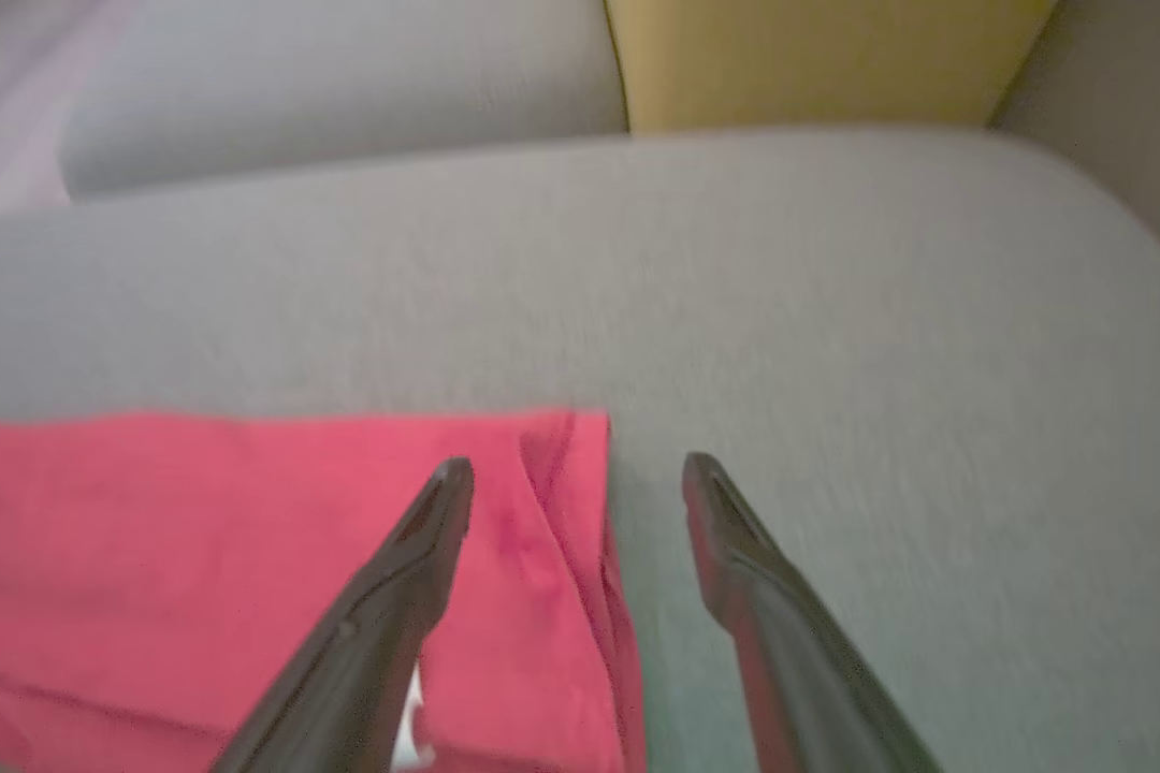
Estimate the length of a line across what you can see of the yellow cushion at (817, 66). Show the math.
Real span ≈ 32.0 cm
Edges: (621, 66), (1018, 66)
Span in the image = 1018 − 621 = 397 px
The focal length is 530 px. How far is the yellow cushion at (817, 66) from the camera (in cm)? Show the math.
Depth = focal length × real span / span in the image = 530 × 32.0 / 397 = 42.7 cm
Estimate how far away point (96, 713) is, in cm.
17.1
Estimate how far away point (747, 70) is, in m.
0.399
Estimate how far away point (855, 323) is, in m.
0.249
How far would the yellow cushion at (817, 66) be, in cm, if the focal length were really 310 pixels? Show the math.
Depth = focal length × real span / span in the image = 310 × 32.0 / 397 = 25.0 cm
